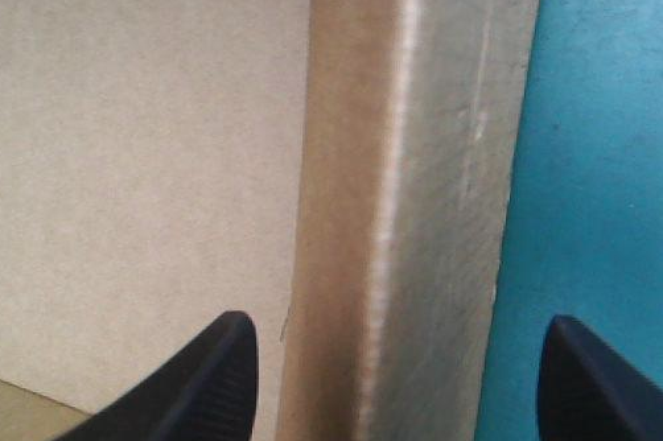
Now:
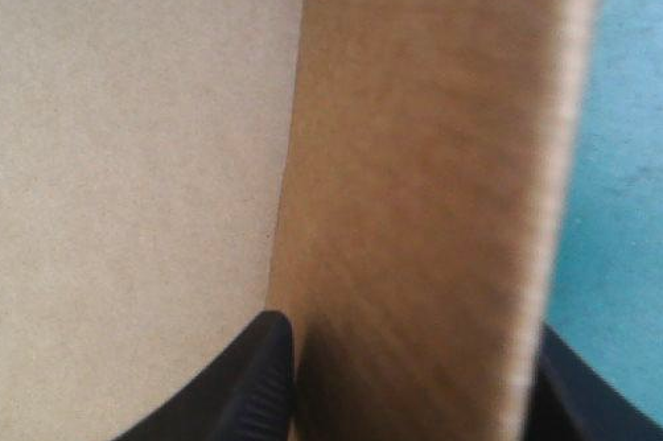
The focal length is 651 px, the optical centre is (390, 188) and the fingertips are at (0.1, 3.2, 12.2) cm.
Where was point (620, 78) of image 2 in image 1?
[609, 58]
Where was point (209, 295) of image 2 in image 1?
[272, 269]
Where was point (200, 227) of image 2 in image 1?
[265, 212]
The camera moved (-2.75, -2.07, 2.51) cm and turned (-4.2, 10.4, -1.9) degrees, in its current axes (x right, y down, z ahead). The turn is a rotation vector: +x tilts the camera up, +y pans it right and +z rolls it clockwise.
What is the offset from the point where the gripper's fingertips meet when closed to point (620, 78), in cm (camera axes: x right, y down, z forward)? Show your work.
Match in image 1: (609, 58)
Lens distortion: small
Corrected for the turn = (609, 58) rotated by (4.2, -10.4, 1.9) degrees = (491, 20)
Shift in x = 491 - 620 = -129 px
Pixels from centre = 491 - 390 = 101 px
Depth = (focal length * move right - pixels from centre * move ahead) / shift = (651 * (-2.75) - 101 * 2.51) / (-129) = (-1790.25 - 253.51) / (-129) = -2043.76 / (-129) = 15.8 cm
Right of the camera = (x - centre x) * depth / focal length = (620 - 390) * 15.8 / 651 = 5.6 cm
Down from the camera = (y - centre y) * depth / focal length = (78 - 188) * 15.8 / 651 = -2.7 cm
From the fingertips = (right, down, depth) - fingertips = (5.6, -2.7, 15.8) - (0.1, 3.2, 12.2) = (5.5, -5.9, 3.6) cm
Between the fingers? no
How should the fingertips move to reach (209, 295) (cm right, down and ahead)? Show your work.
Match in image 1: (272, 269)
Lens distortion: small
Corrected for the turn = (272, 269) rotated by (4.2, -10.4, 1.9) degrees = (144, 218)
Shift in y = 218 - 295 = -77 px
Pixels from centre = 218 - 188 = 30 px
Depth = (focal length * move down - pixels from centre * move ahead) / shift = (651 * (-2.07) - 30 * 2.51) / (-77) = (-1347.57 - 75.3) / (-77) = -1422.87 / (-77) = 18.5 cm
Right of the camera = (x - centre x) * depth / focal length = (209 - 390) * 18.5 / 651 = -5.1 cm
Down from the camera = (y - centre y) * depth / focal length = (295 - 188) * 18.5 / 651 = 3.0 cm
From the fingertips = (right, down, depth) - fingertips = (-5.1, 3.0, 18.5) - (0.1, 3.2, 12.2) = (-5.2, -0.2, 6.3) cm
Between the fingers? no
